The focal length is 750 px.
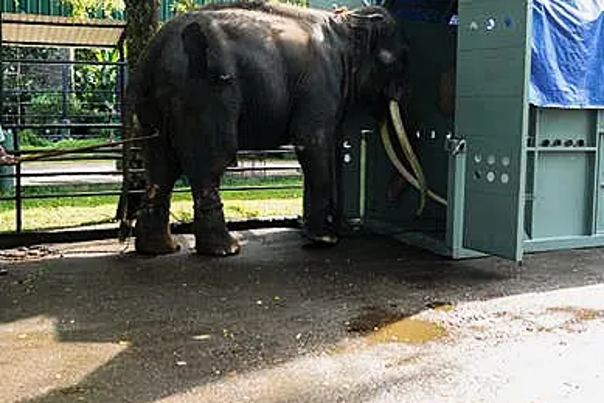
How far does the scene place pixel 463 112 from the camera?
24.7 feet

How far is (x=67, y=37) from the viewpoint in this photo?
36.6ft

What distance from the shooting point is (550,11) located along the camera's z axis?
7531mm

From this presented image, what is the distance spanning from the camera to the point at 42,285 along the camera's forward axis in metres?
6.78

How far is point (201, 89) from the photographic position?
731 cm

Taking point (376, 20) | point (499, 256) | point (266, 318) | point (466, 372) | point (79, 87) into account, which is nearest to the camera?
point (466, 372)

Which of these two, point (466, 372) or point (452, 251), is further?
point (452, 251)

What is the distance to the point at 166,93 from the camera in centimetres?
742

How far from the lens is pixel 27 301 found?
6280 millimetres

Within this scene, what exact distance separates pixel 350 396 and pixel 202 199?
375cm

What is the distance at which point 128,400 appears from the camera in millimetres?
4220

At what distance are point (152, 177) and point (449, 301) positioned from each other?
3397mm

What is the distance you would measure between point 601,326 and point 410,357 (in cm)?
167

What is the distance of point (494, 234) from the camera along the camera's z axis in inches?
282

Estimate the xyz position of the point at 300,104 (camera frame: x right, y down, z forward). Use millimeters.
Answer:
(-14, -1037, 7965)

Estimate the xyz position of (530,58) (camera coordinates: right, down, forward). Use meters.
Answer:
(2.15, -1.35, 6.80)

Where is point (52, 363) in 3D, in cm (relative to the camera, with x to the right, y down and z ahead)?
(-153, 99, 484)

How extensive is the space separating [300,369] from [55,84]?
21.1 metres

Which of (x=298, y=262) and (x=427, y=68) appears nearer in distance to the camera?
(x=298, y=262)

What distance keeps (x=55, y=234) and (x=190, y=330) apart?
3.94 m

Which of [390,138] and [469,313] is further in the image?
[390,138]

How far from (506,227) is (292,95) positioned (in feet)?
8.66

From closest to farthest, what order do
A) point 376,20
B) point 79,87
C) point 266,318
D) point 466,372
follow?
point 466,372 < point 266,318 < point 376,20 < point 79,87
